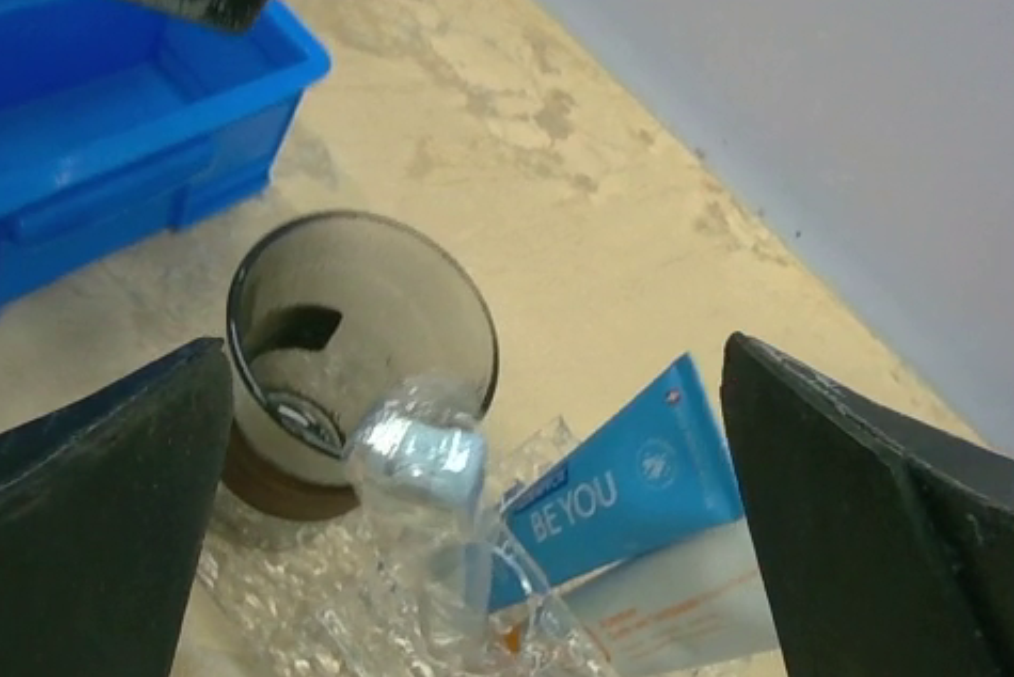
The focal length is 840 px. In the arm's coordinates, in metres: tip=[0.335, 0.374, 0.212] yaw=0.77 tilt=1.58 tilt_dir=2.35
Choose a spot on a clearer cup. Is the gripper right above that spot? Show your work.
Clearer cup: pixel (349, 304)
Spot straight below the gripper: (233, 641)
Gap right in the image ≈ 0.004 m
Gap up in the image ≈ 0.090 m
Image right, in the arm's axes = (cos(yaw), sin(yaw)) = (cos(0.77), sin(0.77)) = (0.718, 0.696)
Image up, in the arm's axes = (-sin(yaw), cos(yaw)) = (-0.696, 0.718)
Move = gap right × image right + gap up × image up = 0.004 × (0.718, 0.696) + 0.090 × (-0.696, 0.718) = (-0.060, 0.067) m
New position = tip + move = (0.335, 0.374) + (-0.060, 0.067) = (0.275, 0.441) m
Length of the move = √((-0.060)² + 0.067²) = 0.090 m
Lined up (within 0.02 m)? 0.090 ≥ 0.02, so no
